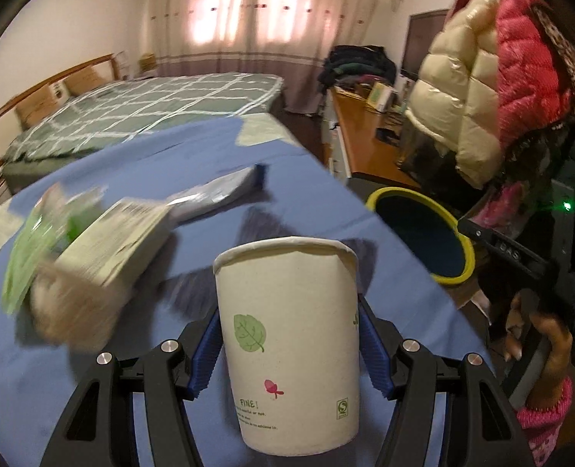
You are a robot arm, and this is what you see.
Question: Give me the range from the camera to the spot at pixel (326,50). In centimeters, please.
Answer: roughly 214.8 centimeters

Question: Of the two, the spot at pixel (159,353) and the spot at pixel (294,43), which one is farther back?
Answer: the spot at pixel (294,43)

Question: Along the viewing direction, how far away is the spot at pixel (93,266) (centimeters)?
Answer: roughly 12.4 centimeters

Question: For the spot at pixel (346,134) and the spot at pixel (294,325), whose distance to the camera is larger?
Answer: the spot at pixel (346,134)

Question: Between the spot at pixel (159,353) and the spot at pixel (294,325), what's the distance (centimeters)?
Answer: roughly 4.9 centimeters

